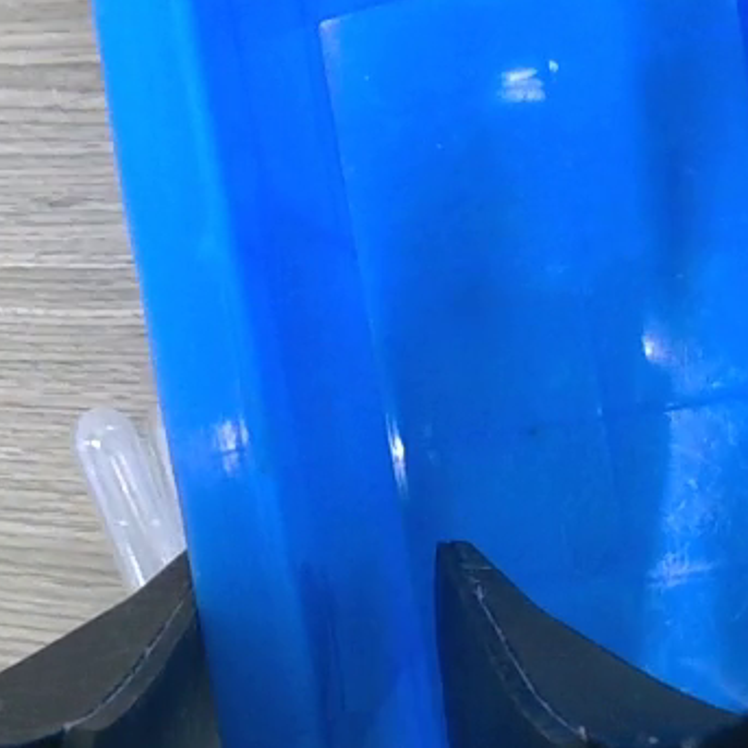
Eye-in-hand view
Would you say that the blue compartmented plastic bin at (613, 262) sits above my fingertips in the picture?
Yes.
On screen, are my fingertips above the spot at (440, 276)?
No.
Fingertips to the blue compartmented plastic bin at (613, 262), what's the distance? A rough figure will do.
Approximately 3 inches.
